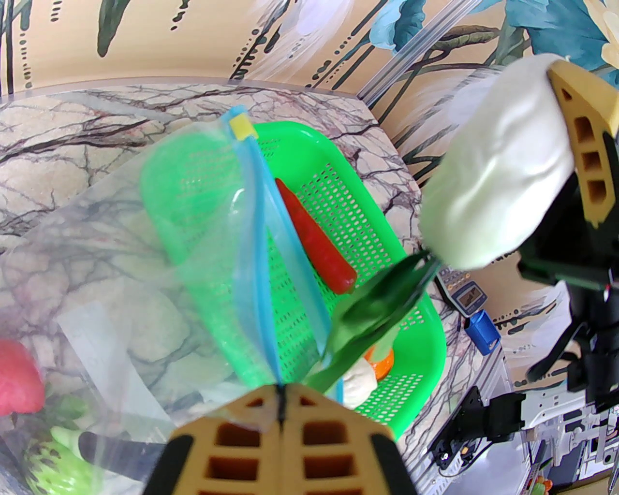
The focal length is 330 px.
> I need to know which of the red chili at (x=315, y=241) and the surface at (x=146, y=228) is farther from the camera.
the red chili at (x=315, y=241)
> Which of the dark eggplant at (x=111, y=449) and the surface at (x=325, y=215) is at the front, depth-wise?
the dark eggplant at (x=111, y=449)
> The surface at (x=314, y=85) vs the surface at (x=106, y=152), which is nearer the lens?
the surface at (x=106, y=152)
> Is the surface at (x=58, y=167) at a shallower depth than the surface at (x=95, y=101)? Write 1 for yes and 0 for no.
1
> At what distance from the camera does the surface at (x=142, y=220) appear?
338 mm
> need distance the surface at (x=106, y=152) to the surface at (x=146, y=228)
116 mm
> How distant is the dark eggplant at (x=111, y=449) from the surface at (x=325, y=215)?
382 mm
